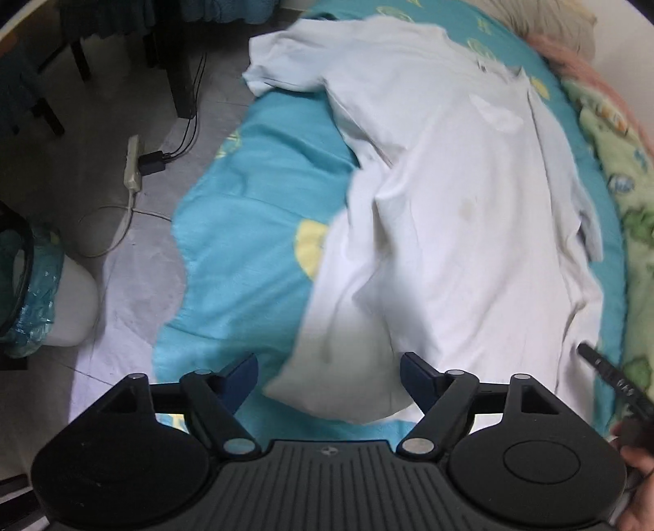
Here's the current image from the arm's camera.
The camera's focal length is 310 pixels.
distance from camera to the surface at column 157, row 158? 62.8 cm
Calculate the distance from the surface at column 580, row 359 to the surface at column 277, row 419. 34.3 cm
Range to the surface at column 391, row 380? 22.7 cm
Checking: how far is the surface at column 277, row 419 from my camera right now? 21.8 cm
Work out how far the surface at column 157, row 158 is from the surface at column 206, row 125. 17.7 cm
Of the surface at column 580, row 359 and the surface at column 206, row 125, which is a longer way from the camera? The surface at column 206, row 125
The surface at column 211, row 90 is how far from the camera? 74.6 cm
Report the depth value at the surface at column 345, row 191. 27.6 cm
